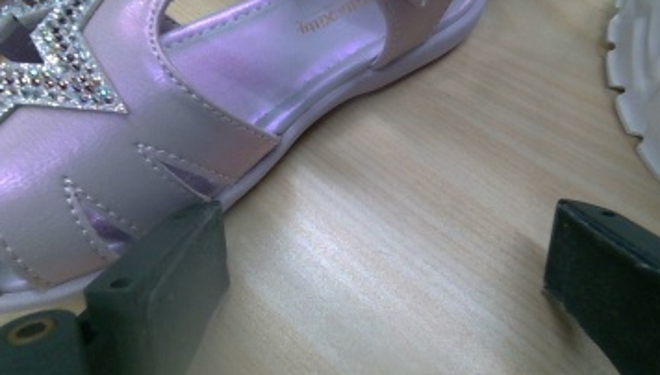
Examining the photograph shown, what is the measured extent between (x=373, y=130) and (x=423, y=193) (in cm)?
2.6

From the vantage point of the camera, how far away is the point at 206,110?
0.297ft

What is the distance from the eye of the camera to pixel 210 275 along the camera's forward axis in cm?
8.1

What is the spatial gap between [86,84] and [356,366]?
83 millimetres

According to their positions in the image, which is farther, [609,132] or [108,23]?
[609,132]

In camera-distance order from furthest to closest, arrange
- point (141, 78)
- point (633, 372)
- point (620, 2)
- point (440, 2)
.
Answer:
point (620, 2) > point (440, 2) > point (141, 78) > point (633, 372)

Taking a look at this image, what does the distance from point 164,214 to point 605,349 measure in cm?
8.8

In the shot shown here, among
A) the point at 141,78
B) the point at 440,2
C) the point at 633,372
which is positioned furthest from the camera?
the point at 440,2

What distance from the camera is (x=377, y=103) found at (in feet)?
0.429

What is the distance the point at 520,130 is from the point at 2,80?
12.8 centimetres

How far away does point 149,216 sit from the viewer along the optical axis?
0.086 meters

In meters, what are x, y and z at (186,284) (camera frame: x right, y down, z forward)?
(-0.025, 0.017, 0.071)

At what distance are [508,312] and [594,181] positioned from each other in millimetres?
49

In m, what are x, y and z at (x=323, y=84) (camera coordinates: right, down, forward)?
(-0.002, -0.030, 0.119)

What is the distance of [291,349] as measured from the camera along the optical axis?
95 millimetres

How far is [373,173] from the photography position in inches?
4.63

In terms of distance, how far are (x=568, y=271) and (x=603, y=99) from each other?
78 millimetres

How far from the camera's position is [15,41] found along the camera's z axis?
0.089 meters

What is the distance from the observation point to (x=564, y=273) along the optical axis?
0.261 feet

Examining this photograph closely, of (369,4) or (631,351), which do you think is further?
(369,4)

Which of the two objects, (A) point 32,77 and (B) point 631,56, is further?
(B) point 631,56

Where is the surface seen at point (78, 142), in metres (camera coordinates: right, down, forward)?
(-0.050, -0.009, 0.083)

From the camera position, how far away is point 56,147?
0.082 m
